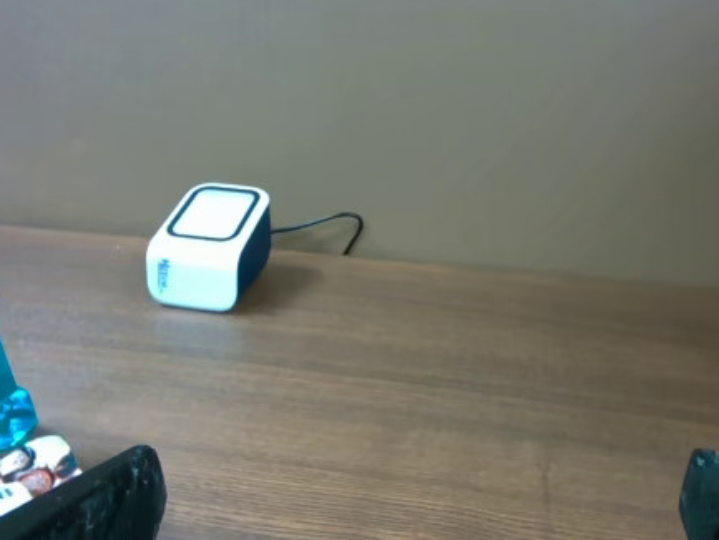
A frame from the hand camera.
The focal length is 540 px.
Quick one: depth of the spot at pixel column 58, row 363? Reply in plain English. -> The depth of the spot at pixel column 58, row 363 is 45.2 cm.
Find which of the spot at pixel column 39, row 354 and the spot at pixel column 391, row 132 lies farther from the camera. Reply in plain English. -> Of the spot at pixel column 39, row 354 and the spot at pixel column 391, row 132, the more remote from the camera is the spot at pixel column 391, row 132.
Which has more distance from the camera: the spot at pixel column 138, row 522 or the spot at pixel column 666, row 402? Reply in plain English. -> Ranking the spot at pixel column 666, row 402 and the spot at pixel column 138, row 522 by depth, the farther comes out as the spot at pixel column 666, row 402.
Distance of the spot at pixel column 25, row 404 from the lens? Reply in plain English. -> Looking through the camera, the spot at pixel column 25, row 404 is about 36.7 cm away.
Could you tell me how far apart the spot at pixel column 58, row 363 and the spot at pixel column 138, row 522 really are? Reply in plain English. -> The spot at pixel column 58, row 363 and the spot at pixel column 138, row 522 sit about 41.3 cm from each other.
